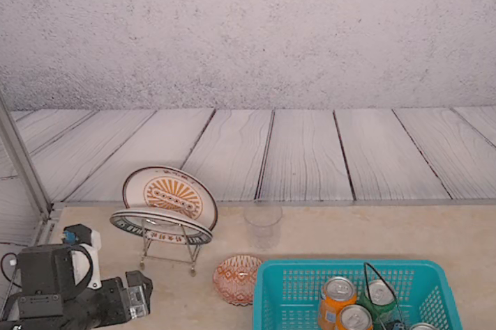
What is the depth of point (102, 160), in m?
1.179
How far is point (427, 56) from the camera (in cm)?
99.0
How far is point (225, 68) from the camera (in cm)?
100.9
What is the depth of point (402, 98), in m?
1.054
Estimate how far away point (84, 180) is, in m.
1.224
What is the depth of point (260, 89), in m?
1.040
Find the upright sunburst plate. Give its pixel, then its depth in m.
(162, 188), 1.055 m
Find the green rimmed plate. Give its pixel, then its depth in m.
(150, 223), 1.026 m
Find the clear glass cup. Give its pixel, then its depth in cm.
(264, 231), 115.5 cm
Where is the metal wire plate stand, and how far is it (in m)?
(179, 243), 1.109 m
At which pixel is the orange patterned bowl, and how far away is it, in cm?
(234, 276), 107.7 cm
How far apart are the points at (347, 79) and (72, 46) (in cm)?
52.3
